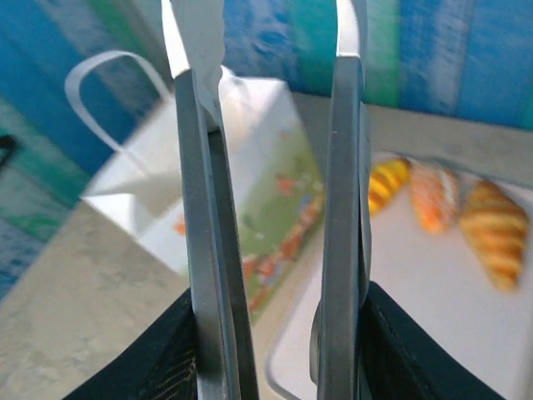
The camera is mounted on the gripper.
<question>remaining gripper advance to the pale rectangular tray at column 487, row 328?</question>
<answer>23.8cm</answer>
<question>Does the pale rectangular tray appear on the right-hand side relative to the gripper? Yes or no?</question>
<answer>yes</answer>
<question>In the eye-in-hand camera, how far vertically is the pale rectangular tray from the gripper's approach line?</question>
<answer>29.2cm down</answer>
